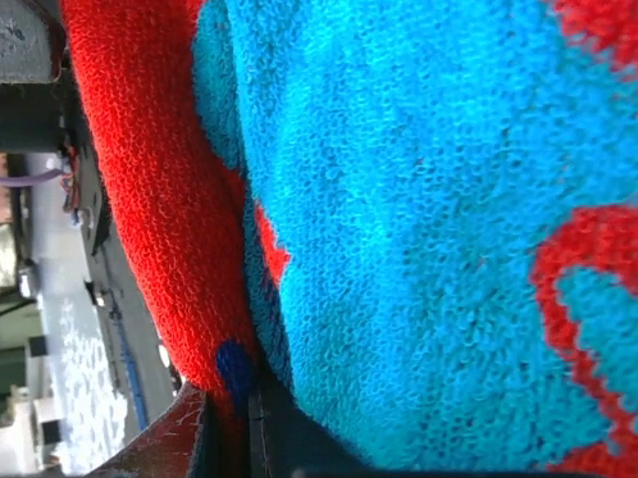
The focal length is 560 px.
Do I correct left or right to get aligned with the towel near (452, 180)?
It's right for the towel near (452, 180).

